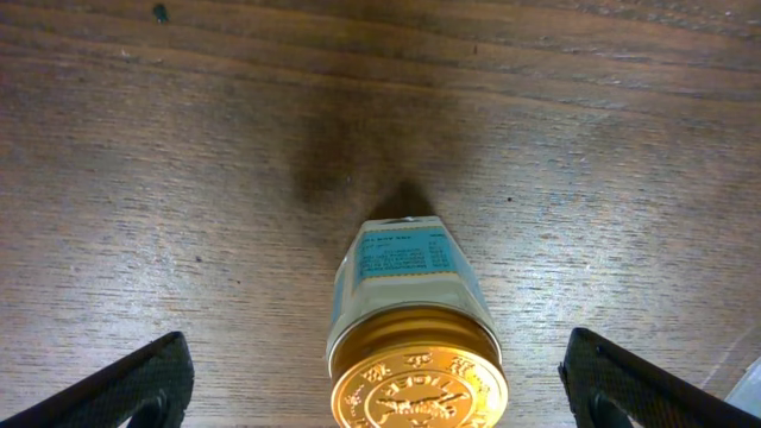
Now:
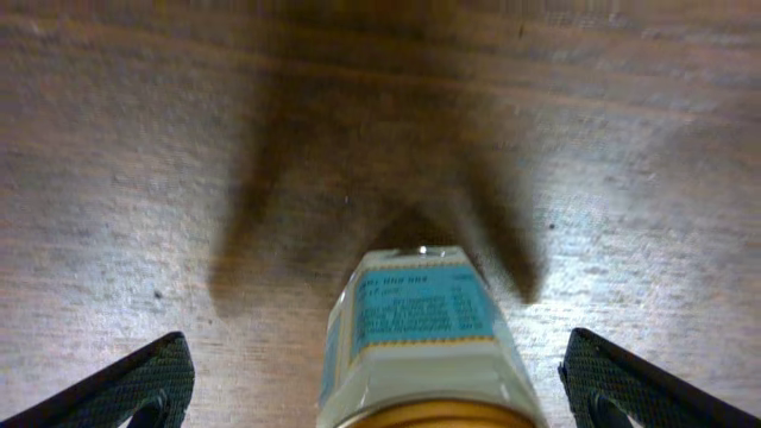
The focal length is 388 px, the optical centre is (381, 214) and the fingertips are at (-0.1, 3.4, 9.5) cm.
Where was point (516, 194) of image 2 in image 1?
[480, 173]
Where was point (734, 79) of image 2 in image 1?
[635, 84]
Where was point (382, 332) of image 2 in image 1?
[376, 270]
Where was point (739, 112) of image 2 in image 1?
[642, 109]
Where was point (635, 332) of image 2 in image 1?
[585, 289]
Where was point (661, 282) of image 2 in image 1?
[601, 246]
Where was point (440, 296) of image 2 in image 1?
[420, 248]
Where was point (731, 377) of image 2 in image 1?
[669, 329]
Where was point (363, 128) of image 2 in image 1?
[360, 124]
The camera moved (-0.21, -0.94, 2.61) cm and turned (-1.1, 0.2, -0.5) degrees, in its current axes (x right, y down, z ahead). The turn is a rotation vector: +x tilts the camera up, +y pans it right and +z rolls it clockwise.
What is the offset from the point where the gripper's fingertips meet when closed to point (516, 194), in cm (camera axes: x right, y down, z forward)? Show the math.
Same point in image 1: (480, 173)
Lens distortion: small
Without the rotation = (480, 173) rotated by (1.1, -0.2, 0.5) degrees = (479, 166)
Disparity in x = 479 - 516 = -37 px
Pixels from centre = 479 - 381 = 98 px
Depth = (focal length × move right - pixels from centre × move ahead) / disparity = (388 × (-0.21) - 98 × 2.61) / (-37) = (-81.48 - 255.78) / (-37) = -337.26 / (-37) = 9.1 cm
Right of the camera = (x - centre x) × depth / focal length = (516 - 381) × 9.1 / 388 = 3.2 cm
Down from the camera = (y - centre y) × depth / focal length = (194 - 214) × 9.1 / 388 = -0.5 cm
Offset = (right, down, depth) - fingertips = (3.2, -0.5, 9.1) - (-0.1, 3.4, 9.5) = (3.3, -3.9, -0.4) cm
Is that point where the fingertips would close? no
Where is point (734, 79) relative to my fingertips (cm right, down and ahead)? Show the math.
Same point in image 1: (635, 84)
Lens distortion: small
Without the rotation = (635, 84) rotated by (1.1, -0.2, 0.5) degrees = (636, 78)
Disparity in x = 636 - 734 = -98 px
Pixels from centre = 636 - 381 = 255 px
Depth = (focal length × move right - pixels from centre × move ahead) / disparity = (388 × (-0.21) - 255 × 2.61) / (-98) = (-81.48 - 665.55) / (-98) = -747.03 / (-98) = 7.6 cm
Right of the camera = (x - centre x) × depth / focal length = (734 - 381) × 7.6 / 388 = 6.9 cm
Down from the camera = (y - centre y) × depth / focal length = (79 - 214) × 7.6 / 388 = -2.6 cm
Offset = (right, down, depth) - fingertips = (6.9, -2.6, 7.6) - (-0.1, 3.4, 9.5) = (7.0, -6.0, -1.9) cm
Is that point where the fingertips would close? no
